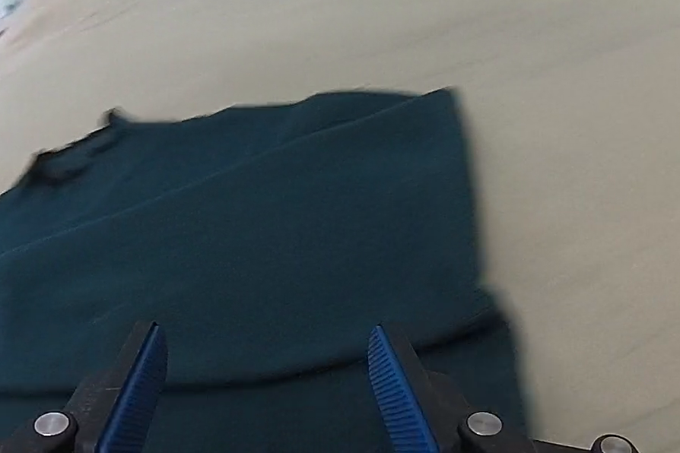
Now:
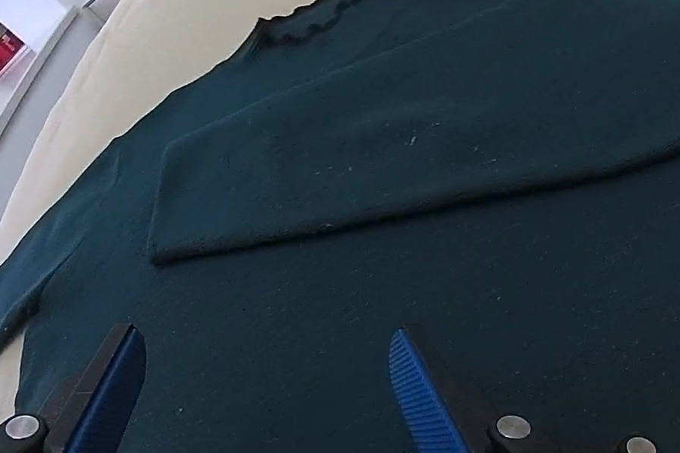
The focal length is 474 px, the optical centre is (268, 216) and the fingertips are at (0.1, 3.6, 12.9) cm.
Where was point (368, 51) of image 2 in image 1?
[100, 206]
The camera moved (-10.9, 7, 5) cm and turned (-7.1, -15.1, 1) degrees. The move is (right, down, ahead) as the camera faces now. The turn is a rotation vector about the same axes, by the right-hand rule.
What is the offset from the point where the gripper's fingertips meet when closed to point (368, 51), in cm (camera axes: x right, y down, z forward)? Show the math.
Same point in image 1: (100, 206)
Lens distortion: too large to triangulate
Estimated depth ≈ 33.2 cm
Right of the camera ≈ 7.5 cm
Down from the camera ≈ -12.3 cm
From the fingertips = (right, down, depth) − fingertips = (7.5, -12.3, 33.2) − (0.1, 3.6, 12.9) = (7.4, -15.9, 20.3) cm
Between the fingers? no
